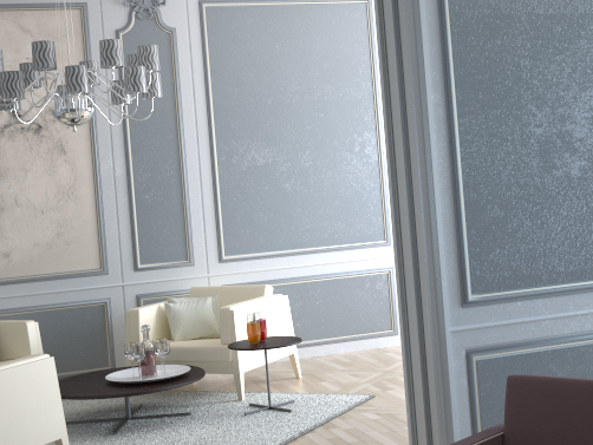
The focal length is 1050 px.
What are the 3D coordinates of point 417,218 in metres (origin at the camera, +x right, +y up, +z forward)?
(0.45, 0.01, 3.91)

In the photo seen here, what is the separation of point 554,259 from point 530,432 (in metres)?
1.12

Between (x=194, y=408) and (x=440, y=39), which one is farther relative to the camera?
(x=194, y=408)

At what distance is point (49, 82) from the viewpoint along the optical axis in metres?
7.02

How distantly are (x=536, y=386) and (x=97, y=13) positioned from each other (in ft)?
16.1

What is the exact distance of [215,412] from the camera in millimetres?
5920

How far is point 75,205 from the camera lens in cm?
708

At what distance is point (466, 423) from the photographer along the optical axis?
3918 millimetres

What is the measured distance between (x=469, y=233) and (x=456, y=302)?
265 millimetres

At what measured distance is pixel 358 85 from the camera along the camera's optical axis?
764 cm

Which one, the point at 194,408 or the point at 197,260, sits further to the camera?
the point at 197,260

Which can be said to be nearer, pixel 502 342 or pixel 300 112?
pixel 502 342

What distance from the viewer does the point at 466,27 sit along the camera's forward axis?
3900mm

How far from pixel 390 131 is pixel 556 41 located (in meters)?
0.73

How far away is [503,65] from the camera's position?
3943 millimetres

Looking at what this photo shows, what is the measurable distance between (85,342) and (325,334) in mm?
1687

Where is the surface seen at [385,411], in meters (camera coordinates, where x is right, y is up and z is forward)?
(0.48, -1.01, 5.62)

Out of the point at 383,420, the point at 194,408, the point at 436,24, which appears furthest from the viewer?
the point at 194,408

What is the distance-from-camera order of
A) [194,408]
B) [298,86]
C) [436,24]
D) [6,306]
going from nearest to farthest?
[436,24] → [194,408] → [6,306] → [298,86]

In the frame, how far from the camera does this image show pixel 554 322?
4.02 meters

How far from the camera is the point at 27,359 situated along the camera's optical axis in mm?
4820

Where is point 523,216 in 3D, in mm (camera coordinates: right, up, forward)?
(870, 23, 3976)

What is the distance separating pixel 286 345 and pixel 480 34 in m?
2.38
